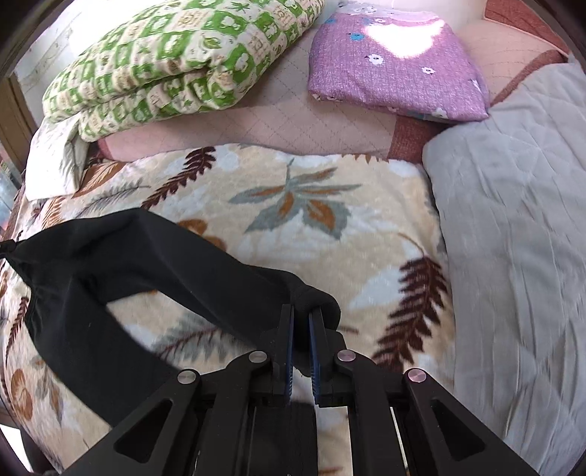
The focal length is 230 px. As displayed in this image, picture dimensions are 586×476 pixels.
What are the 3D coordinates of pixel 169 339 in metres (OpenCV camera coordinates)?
(-0.140, 0.111, 0.215)

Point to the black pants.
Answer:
[104, 263]

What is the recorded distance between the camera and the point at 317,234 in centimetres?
27.6

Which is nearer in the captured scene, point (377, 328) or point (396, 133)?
point (377, 328)

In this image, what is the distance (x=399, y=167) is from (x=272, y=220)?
0.217 m

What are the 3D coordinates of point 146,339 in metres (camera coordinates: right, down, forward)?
(-0.175, 0.116, 0.214)

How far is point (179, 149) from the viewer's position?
0.402 meters

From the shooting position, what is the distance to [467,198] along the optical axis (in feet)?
0.642

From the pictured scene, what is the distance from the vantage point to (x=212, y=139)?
0.379m

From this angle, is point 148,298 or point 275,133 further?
point 275,133

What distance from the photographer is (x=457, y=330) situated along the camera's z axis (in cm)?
17.8

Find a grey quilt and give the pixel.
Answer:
(518, 226)

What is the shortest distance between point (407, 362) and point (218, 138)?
0.435 metres

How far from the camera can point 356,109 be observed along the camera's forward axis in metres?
0.304

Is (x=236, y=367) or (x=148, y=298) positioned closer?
(x=236, y=367)

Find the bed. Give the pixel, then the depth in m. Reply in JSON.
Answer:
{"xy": [348, 113], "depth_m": 0.311}

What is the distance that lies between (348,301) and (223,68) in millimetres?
283

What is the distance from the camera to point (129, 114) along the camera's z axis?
0.284 metres

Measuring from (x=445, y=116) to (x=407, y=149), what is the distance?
10.7cm

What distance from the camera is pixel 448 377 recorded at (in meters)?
0.169
